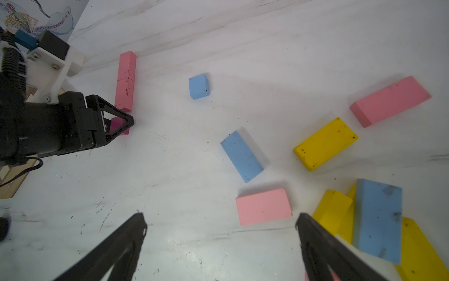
the small blue cube distance to camera - 25.2cm.
Up or down in image to aim the fingers at the small blue cube - Up.
the loose pink block left or right of hand - Right.
end effector lateral offset to the small blue cube - Left: 3.5cm.
camera depth of the loose pink block - 18.5cm.
